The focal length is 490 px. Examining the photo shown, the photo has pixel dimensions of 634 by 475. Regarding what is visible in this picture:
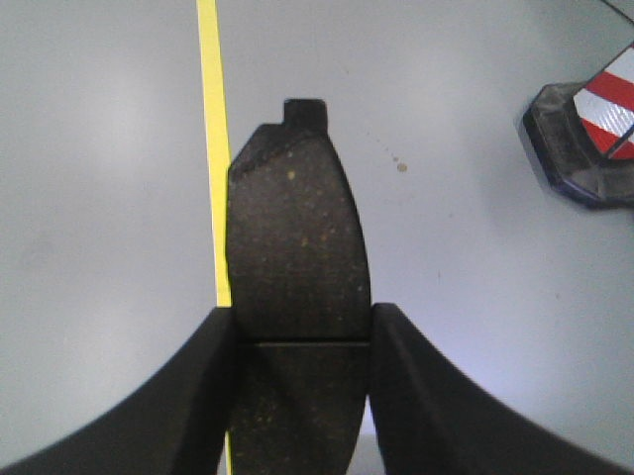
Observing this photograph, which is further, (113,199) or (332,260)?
(113,199)

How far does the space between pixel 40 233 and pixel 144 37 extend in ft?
2.111

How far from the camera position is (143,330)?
104.2cm

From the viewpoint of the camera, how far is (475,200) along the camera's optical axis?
1.230 meters

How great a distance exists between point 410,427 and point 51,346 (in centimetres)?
109.9

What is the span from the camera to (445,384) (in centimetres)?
8.6

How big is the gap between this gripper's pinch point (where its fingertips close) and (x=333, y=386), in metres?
0.015

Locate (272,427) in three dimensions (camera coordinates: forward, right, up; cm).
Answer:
(12.6, -0.7, -5.3)

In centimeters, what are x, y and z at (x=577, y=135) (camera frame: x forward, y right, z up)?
(127.4, 70.3, 21.1)

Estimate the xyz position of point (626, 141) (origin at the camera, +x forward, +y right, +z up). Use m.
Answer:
(1.184, 0.771, 0.182)

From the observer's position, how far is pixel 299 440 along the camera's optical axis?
0.422 feet

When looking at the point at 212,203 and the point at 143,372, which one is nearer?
the point at 143,372

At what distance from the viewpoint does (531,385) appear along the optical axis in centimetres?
103.0

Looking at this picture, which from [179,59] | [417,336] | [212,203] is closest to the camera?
[417,336]

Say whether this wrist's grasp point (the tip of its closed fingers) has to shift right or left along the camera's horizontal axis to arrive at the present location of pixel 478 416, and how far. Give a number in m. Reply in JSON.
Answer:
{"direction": "right", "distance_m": 0.027}

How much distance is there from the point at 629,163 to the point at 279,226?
139.4 centimetres

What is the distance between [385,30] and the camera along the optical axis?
1.493 m

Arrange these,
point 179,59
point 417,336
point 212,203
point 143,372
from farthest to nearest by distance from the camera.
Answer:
point 179,59, point 212,203, point 143,372, point 417,336

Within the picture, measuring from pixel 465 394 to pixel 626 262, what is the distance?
51.49 inches

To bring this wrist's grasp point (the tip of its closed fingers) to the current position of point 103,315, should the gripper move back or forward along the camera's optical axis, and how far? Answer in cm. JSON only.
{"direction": "forward", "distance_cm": 93.5}

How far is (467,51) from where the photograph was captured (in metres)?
1.467

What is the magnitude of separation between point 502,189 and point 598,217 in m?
0.235

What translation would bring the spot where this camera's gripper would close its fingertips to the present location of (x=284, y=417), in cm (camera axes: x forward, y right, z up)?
(0.7, -0.5, -2.1)

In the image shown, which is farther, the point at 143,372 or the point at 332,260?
the point at 143,372

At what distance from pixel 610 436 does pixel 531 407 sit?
0.160 metres

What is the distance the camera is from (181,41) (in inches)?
56.46

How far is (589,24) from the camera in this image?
1511 millimetres
